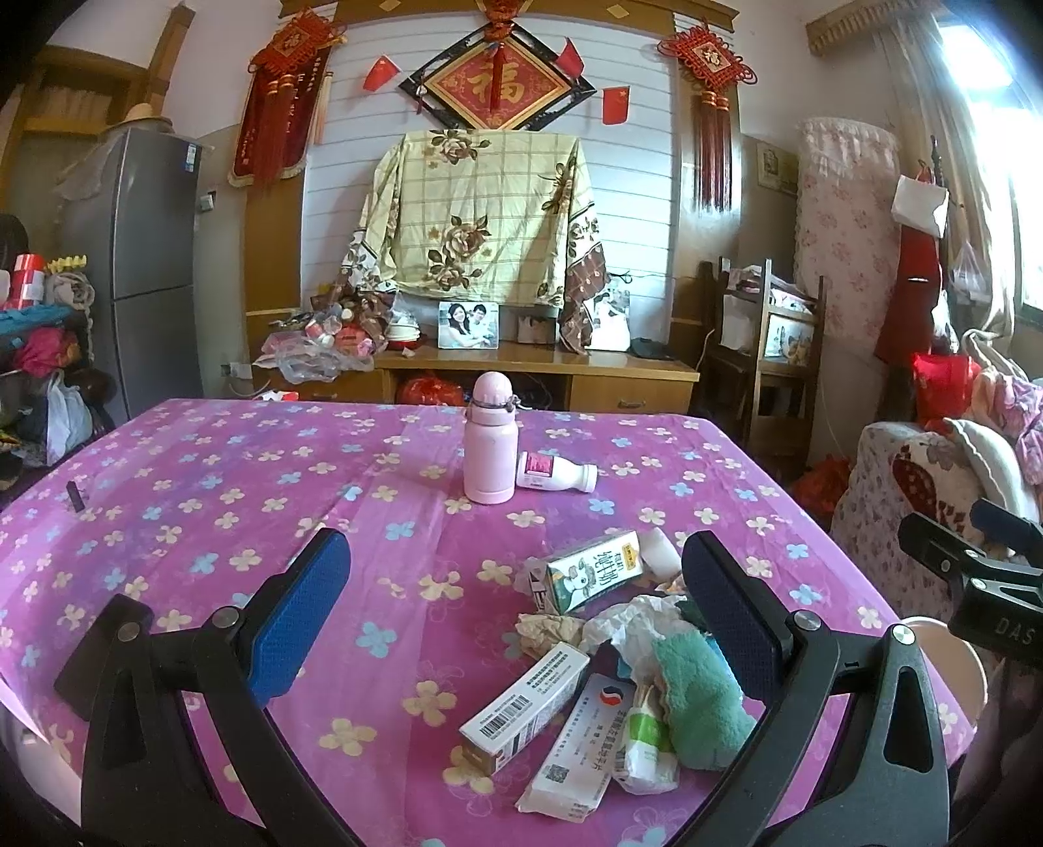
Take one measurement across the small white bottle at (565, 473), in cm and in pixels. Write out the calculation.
Physical size ≈ 11.3 cm
Opposite edges: (516, 469), (597, 476)
Apparent size = √((597 - 516)² + (476 - 469)²) = 81 px
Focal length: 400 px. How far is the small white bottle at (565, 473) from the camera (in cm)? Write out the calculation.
Depth = focal length × physical size / apparent size = 400 × 11.3 / 81 = 55.8 cm
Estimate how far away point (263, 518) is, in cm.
44.0
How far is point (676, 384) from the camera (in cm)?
153.9
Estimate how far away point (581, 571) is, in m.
0.330
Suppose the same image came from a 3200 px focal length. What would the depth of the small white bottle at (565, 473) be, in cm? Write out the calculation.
Depth = focal length × physical size / apparent size = 3200 × 11.3 / 81 = 446.4 cm
